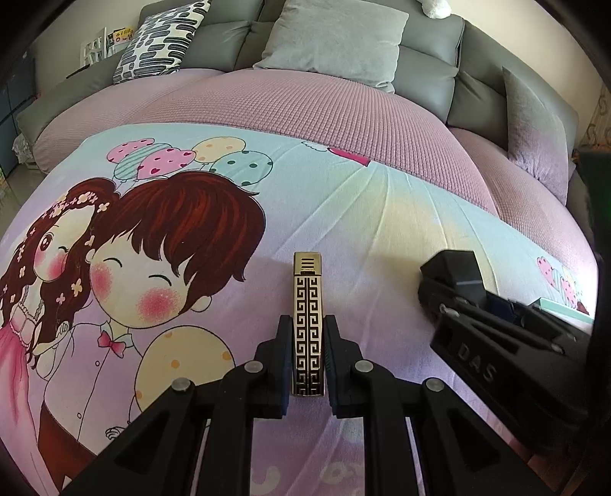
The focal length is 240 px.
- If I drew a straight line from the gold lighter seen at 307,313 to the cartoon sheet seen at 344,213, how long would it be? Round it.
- approximately 0.10 meters
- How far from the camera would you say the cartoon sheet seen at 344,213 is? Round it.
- approximately 0.18 meters
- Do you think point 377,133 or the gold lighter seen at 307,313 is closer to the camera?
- the gold lighter seen at 307,313
